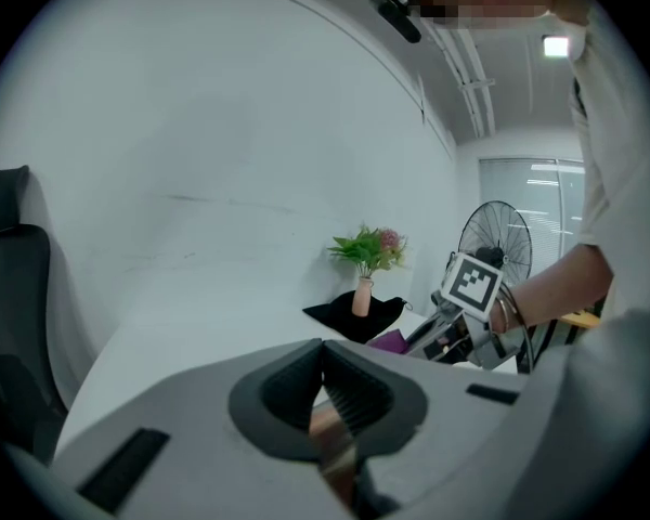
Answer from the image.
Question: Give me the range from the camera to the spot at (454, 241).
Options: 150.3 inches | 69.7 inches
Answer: 69.7 inches

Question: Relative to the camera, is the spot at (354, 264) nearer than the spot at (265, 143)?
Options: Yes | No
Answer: No

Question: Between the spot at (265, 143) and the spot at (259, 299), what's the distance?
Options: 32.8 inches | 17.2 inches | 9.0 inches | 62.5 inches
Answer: 17.2 inches

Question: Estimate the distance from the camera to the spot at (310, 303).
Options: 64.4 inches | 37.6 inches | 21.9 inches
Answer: 21.9 inches

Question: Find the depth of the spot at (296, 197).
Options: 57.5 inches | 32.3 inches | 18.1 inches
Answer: 18.1 inches

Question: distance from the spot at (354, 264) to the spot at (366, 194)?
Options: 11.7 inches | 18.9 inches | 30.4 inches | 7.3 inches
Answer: 11.7 inches

